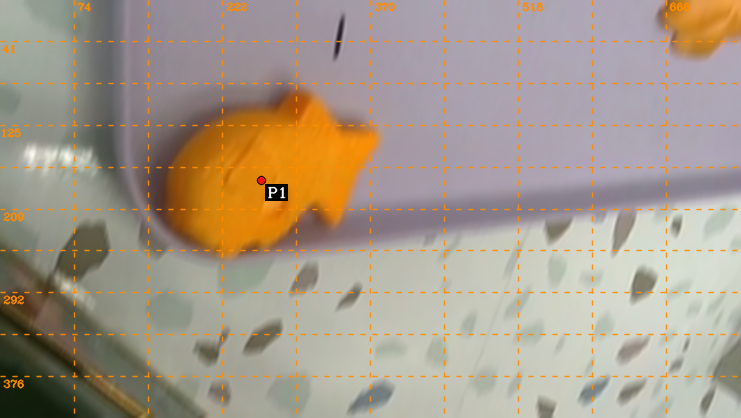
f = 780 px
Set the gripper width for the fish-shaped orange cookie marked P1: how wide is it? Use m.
That'd be about 0.035 m.
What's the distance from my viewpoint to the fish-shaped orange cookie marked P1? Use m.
The fish-shaped orange cookie marked P1 sits about 0.189 m away.
